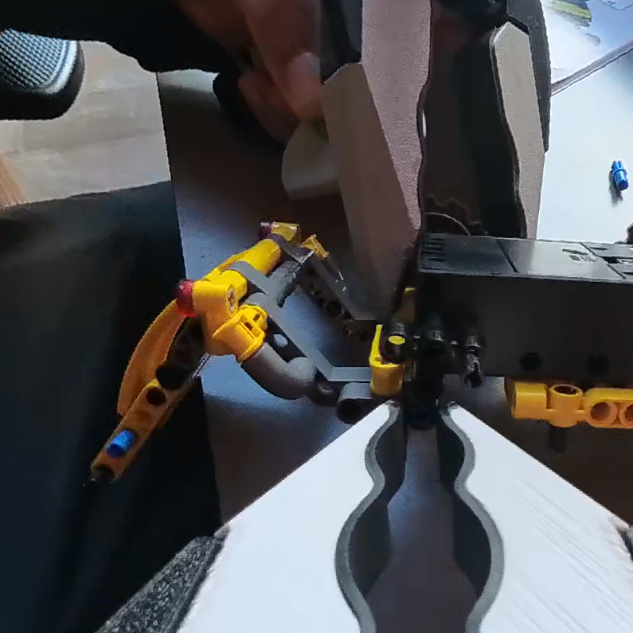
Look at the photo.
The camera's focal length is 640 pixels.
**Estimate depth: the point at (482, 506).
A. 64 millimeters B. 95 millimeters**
B

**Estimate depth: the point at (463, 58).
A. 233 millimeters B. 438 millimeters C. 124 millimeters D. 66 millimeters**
A

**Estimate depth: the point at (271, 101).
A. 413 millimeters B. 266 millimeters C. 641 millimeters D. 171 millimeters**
B

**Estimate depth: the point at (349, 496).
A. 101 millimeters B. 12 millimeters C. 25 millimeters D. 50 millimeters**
A

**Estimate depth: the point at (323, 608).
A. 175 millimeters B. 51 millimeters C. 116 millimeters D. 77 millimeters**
D

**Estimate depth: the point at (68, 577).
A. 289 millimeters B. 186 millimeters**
A

